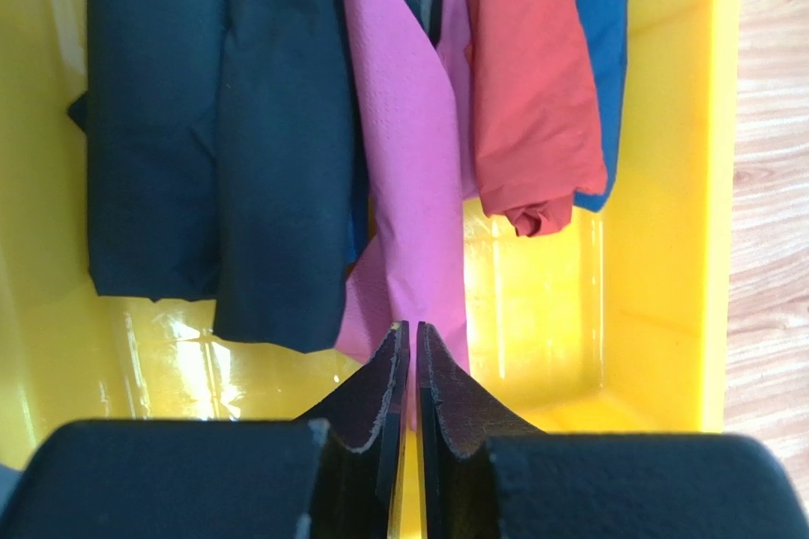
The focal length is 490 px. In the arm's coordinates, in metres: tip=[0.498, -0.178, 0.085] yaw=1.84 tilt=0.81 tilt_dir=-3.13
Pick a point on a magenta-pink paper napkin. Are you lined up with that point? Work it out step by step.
Magenta-pink paper napkin: pixel (414, 168)
Spot straight below the gripper: (390, 315)
Offset right in the image ≈ 0.004 m
Offset up in the image ≈ 0.053 m
Image right, in the arm's axes = (cos(yaw), sin(yaw)) = (cos(1.84), sin(1.84)) = (-0.266, 0.964)
Image up, in the arm's axes = (-sin(yaw), cos(yaw)) = (-0.964, -0.266)
Move = offset right × image right + offset up × image up = 0.004 × (-0.266, 0.964) + 0.053 × (-0.964, -0.266) = (-0.052, -0.010) m
New position = tip + move = (0.498, -0.178) + (-0.052, -0.010) = (0.446, -0.188) m
Length of the move = √((-0.052)² + (-0.010)²) = 0.053 m
Lined up (within 0.02 m)? 0.053 ≥ 0.02, so no
